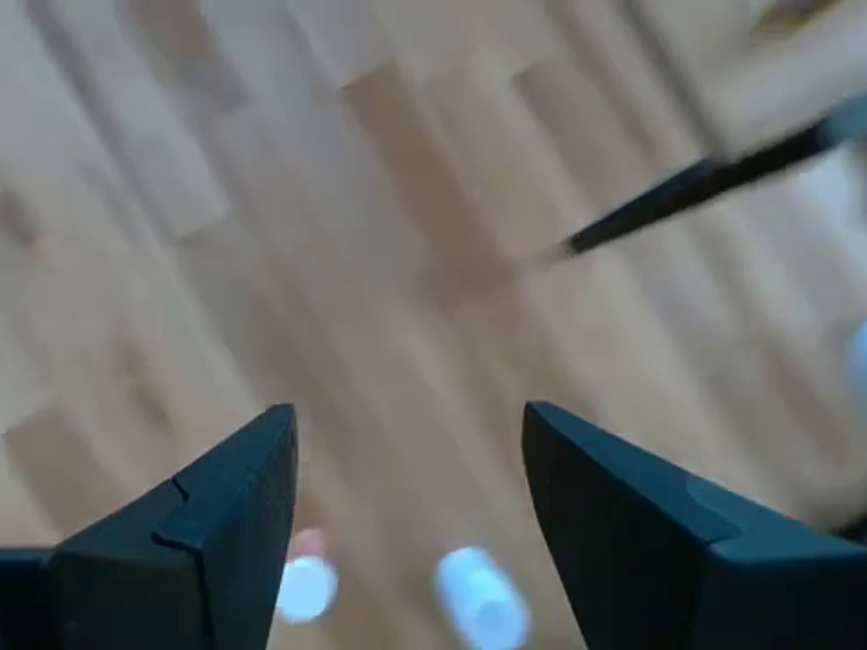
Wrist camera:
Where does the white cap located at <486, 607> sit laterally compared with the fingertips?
Estimate: 4.7cm right.
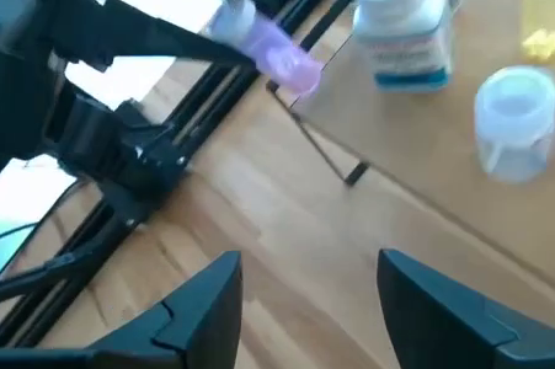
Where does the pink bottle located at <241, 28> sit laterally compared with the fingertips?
Estimate: 3.0cm left.
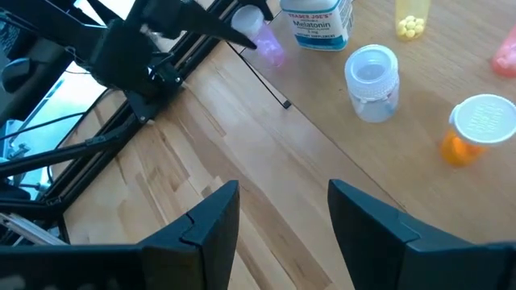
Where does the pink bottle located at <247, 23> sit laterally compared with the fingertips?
Estimate: 2.5cm left.
